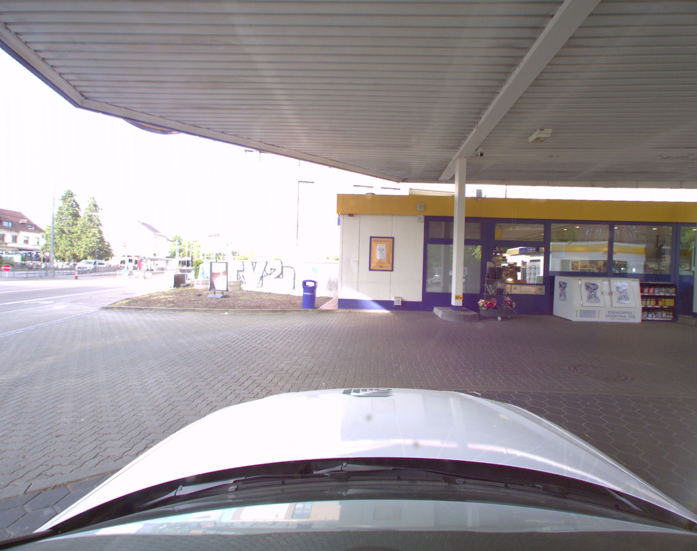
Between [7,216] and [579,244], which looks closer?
[579,244]

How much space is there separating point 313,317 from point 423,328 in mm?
3230

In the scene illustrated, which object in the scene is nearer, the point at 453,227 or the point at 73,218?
the point at 453,227

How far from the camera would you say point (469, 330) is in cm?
677

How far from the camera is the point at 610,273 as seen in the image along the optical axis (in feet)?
28.7

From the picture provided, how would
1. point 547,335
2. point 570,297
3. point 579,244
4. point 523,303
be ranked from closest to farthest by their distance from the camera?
point 547,335 → point 570,297 → point 523,303 → point 579,244

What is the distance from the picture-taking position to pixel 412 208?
912cm

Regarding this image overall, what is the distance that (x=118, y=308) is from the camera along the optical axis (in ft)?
37.1

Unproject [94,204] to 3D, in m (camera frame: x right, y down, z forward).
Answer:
(-54.28, -14.98, 67.64)

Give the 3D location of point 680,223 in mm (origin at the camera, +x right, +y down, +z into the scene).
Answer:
(10002, -1545, 8548)

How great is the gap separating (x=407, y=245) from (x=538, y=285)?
13.7 ft

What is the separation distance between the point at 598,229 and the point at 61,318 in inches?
714

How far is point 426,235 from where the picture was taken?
9.18 m

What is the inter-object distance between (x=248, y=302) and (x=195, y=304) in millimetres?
1794

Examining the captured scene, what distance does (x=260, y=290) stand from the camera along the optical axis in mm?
17913

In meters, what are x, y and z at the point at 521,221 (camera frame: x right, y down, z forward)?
(5.32, -1.62, 8.94)

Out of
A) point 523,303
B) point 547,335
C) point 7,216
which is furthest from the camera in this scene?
point 7,216

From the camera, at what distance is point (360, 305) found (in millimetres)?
9419

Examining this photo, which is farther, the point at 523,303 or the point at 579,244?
the point at 579,244

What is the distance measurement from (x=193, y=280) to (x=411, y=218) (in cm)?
2015

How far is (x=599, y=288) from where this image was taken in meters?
7.94

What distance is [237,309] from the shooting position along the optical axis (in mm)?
10125

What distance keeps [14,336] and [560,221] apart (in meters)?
14.8
